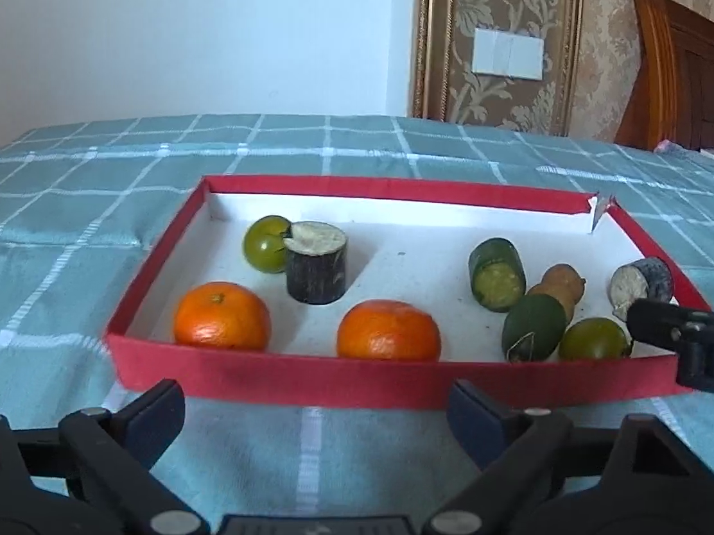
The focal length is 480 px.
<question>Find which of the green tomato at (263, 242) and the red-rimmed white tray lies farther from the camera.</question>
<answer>The red-rimmed white tray, I'd say.</answer>
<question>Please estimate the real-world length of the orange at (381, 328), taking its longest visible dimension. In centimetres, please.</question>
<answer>I'd guess 4.2 cm.</answer>
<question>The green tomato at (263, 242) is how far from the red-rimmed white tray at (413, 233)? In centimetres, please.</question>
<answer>Roughly 11.8 cm.</answer>
